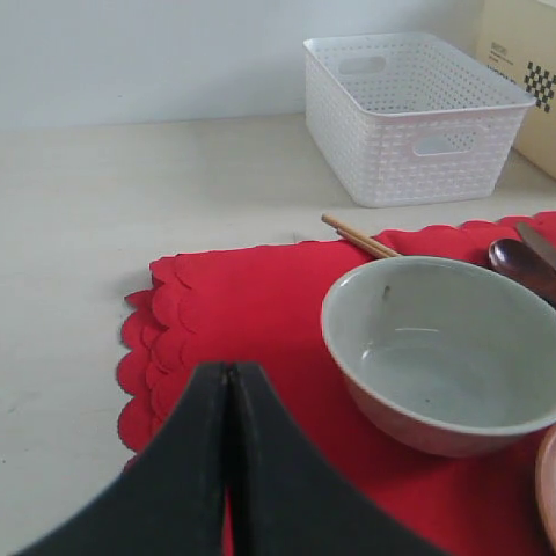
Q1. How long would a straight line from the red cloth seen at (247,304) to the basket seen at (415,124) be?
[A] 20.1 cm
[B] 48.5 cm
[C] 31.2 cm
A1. [A]

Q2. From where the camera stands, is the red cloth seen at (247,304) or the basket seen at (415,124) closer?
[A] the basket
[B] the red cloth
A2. [B]

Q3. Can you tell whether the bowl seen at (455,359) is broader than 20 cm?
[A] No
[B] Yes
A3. [A]

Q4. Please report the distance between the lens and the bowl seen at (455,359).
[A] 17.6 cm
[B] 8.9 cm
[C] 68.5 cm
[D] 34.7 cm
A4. [D]

